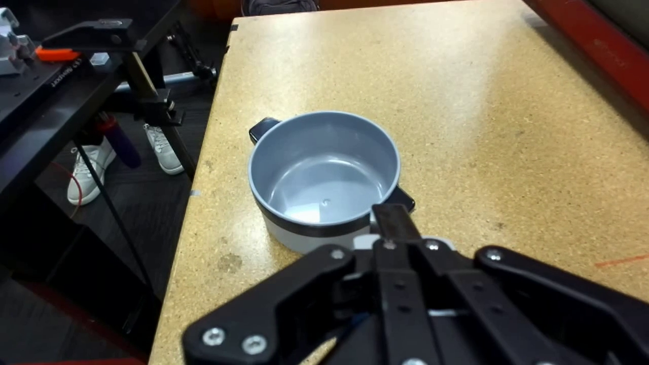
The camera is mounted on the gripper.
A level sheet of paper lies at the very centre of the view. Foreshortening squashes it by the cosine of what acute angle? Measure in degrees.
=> 40
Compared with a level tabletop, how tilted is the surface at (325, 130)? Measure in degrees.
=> 84
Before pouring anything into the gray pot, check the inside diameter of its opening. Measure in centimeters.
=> 12.0
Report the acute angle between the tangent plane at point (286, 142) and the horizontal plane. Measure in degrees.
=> 86
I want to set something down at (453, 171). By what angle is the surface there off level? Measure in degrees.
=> 0
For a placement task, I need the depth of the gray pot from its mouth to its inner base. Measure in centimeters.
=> 5.8
